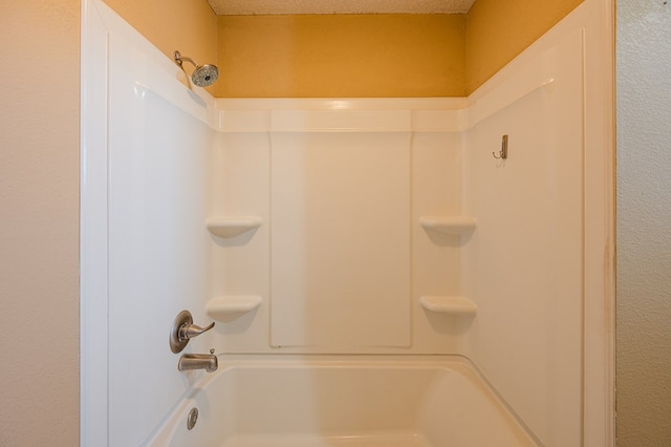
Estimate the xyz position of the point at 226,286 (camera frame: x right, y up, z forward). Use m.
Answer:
(-0.53, -0.31, 1.33)

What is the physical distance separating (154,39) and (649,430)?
66.2 inches

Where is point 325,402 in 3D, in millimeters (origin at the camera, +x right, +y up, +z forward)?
(-47, -844, 1279)

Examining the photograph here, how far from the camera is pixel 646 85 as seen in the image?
0.59 meters

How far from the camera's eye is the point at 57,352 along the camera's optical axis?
0.57 m

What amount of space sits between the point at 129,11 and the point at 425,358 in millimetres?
1705

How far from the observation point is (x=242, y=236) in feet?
4.36

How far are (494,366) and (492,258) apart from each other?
0.42m

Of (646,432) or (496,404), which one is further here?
(496,404)

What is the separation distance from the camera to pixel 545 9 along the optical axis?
0.82 m

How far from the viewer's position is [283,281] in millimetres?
1312

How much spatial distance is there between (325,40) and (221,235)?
1.08 metres

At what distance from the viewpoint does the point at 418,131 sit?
1305 millimetres

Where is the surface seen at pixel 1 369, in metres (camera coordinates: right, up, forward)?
(-0.64, -0.28, 0.52)

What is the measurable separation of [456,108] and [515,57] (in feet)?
1.18

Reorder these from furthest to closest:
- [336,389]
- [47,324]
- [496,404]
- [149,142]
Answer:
[336,389]
[496,404]
[149,142]
[47,324]

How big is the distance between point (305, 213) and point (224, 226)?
376 millimetres

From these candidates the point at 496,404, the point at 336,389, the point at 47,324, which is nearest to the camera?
the point at 47,324

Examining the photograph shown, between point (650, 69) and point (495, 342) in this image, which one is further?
point (495, 342)

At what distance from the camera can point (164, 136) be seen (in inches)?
35.7

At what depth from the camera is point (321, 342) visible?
1315 millimetres

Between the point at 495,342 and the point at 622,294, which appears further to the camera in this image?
the point at 495,342

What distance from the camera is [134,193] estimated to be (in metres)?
0.77
